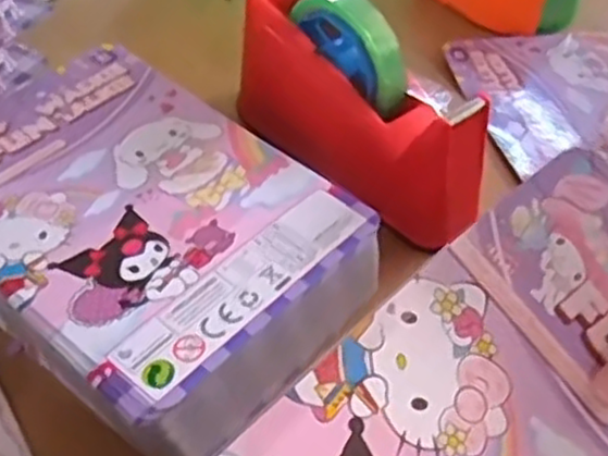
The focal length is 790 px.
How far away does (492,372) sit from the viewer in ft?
0.90

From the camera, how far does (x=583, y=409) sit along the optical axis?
28.0cm

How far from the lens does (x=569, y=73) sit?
2.040 ft

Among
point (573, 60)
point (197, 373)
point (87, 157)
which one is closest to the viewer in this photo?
point (197, 373)

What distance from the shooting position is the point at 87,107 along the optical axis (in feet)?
1.70

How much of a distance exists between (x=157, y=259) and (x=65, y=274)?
1.87 inches

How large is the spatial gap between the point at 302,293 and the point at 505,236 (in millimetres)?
151

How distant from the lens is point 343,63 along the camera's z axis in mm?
509

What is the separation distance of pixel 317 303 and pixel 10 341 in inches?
6.98

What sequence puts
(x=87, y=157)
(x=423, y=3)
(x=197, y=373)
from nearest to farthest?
1. (x=197, y=373)
2. (x=87, y=157)
3. (x=423, y=3)

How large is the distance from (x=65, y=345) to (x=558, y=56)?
45.4 cm

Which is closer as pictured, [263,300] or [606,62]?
[263,300]

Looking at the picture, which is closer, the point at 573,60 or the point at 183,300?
the point at 183,300

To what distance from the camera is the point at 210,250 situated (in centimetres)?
43.6

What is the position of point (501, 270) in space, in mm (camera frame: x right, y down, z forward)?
(74, 16, 289)

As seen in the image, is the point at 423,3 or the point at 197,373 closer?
the point at 197,373

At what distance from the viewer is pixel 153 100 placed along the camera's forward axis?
0.52 m

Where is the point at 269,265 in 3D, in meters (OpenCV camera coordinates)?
(-0.018, 0.020, 0.428)

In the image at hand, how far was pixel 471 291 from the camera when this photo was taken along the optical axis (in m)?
0.28

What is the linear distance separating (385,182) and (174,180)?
12.8 centimetres

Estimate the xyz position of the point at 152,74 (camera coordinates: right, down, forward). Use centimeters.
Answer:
(-10.3, -10.5, 53.9)

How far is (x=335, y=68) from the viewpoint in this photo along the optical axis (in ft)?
1.67

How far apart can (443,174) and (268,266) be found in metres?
0.12
